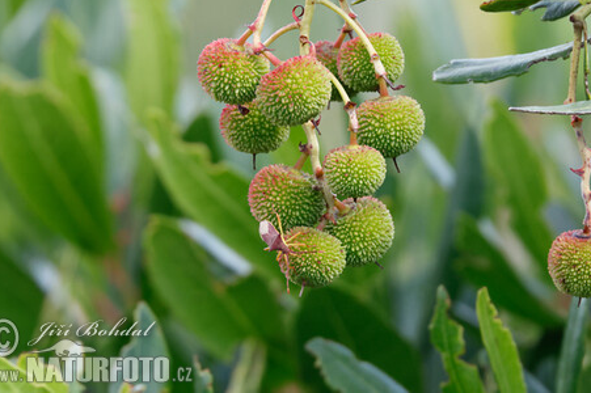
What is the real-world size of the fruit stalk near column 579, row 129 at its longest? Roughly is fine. 44 millimetres
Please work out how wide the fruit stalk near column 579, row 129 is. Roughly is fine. 2 millimetres
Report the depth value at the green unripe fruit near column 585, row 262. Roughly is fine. 272 millimetres
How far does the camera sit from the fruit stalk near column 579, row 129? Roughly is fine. 271 millimetres
